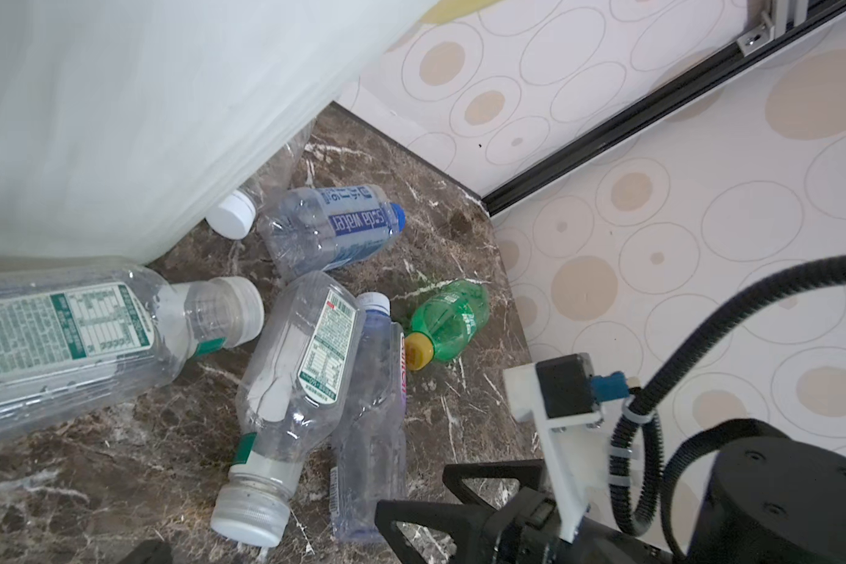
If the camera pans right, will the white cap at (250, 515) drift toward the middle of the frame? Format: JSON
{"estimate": "no"}
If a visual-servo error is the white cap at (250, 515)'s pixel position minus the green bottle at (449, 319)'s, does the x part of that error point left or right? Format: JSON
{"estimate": "left"}
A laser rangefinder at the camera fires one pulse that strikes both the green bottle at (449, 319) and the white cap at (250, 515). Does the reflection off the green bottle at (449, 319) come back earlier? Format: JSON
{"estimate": "no"}
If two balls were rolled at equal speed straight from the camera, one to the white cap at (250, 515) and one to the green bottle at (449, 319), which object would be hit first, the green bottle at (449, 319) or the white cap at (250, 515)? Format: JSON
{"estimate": "the white cap"}
